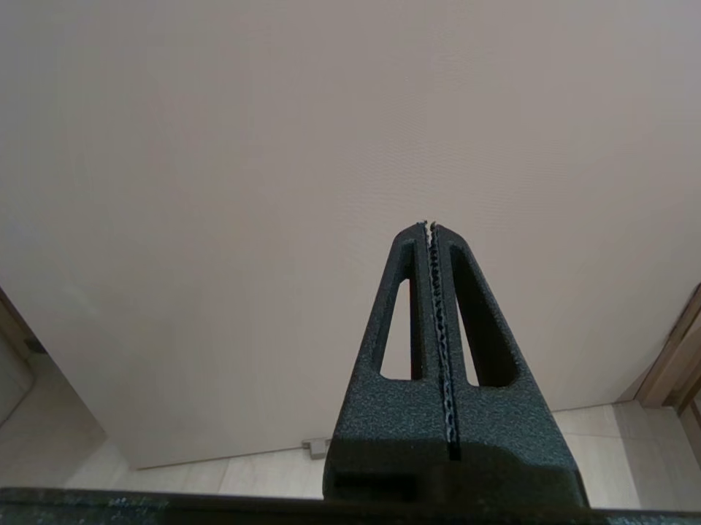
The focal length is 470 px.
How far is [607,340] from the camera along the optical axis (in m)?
0.71

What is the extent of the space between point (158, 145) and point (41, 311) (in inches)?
10.49

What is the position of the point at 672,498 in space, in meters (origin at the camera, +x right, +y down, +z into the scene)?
(0.527, 0.387, 0.729)

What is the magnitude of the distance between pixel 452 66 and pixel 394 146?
89 mm

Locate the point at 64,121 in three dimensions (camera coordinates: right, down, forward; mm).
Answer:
(-243, -120, 414)

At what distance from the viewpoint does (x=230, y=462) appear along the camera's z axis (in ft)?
2.69

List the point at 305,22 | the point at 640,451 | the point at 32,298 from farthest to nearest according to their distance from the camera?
the point at 640,451 → the point at 32,298 → the point at 305,22

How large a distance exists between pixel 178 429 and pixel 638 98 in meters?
0.76

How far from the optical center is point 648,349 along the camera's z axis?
0.74 m

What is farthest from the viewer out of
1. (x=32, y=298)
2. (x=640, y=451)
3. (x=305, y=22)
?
(x=640, y=451)

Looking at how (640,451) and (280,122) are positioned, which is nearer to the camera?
(280,122)

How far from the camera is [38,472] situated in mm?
851

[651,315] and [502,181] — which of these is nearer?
[502,181]

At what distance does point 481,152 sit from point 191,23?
0.927ft

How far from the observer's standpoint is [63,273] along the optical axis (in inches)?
20.53

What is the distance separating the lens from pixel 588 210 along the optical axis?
20.92 inches

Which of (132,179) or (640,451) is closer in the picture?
(132,179)

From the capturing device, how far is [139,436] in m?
0.75

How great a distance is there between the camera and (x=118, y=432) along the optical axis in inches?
28.98

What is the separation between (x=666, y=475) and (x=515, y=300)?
1.514ft

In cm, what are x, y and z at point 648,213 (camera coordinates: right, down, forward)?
(36.0, -6.0, 54.3)

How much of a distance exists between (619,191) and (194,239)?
18.69 inches

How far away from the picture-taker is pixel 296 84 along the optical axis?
1.343 ft
